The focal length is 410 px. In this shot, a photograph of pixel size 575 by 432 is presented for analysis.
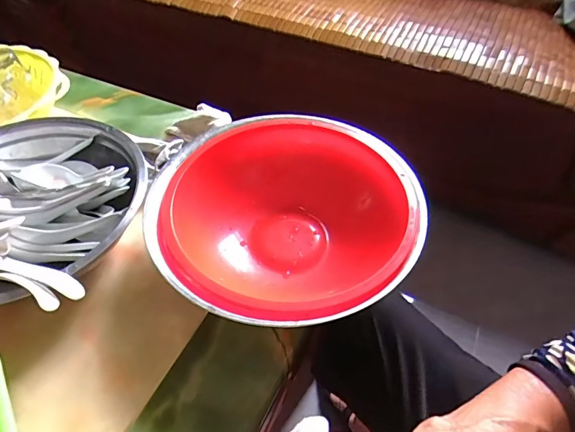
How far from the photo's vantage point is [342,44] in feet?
2.948

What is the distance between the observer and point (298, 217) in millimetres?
490

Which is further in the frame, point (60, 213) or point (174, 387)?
point (60, 213)

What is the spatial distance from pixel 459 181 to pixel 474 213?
0.309 ft

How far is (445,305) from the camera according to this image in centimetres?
109.0

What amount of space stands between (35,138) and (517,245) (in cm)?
102.4

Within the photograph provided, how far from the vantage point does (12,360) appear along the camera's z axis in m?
0.385

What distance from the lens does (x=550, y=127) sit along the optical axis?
2.718 ft

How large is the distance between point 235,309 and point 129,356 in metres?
0.125

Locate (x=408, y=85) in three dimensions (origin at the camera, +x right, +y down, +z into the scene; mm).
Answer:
(263, -282, 886)

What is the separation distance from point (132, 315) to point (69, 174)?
190 mm

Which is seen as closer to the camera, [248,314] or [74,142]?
[248,314]

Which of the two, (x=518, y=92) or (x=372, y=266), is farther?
(x=518, y=92)

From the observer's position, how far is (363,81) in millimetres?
904

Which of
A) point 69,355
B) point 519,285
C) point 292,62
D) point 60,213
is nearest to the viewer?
point 69,355

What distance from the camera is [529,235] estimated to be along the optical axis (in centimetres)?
98.7

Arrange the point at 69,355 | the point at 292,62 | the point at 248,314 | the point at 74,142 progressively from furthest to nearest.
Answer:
1. the point at 292,62
2. the point at 74,142
3. the point at 69,355
4. the point at 248,314

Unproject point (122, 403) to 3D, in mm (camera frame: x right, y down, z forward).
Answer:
(-145, 164, 358)

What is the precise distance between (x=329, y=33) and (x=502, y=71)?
14.66 inches

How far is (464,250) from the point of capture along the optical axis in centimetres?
104.5

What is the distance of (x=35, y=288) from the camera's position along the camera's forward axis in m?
0.347

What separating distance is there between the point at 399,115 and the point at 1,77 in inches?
29.90

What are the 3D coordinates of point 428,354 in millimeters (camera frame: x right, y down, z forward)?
(158, 155, 458)
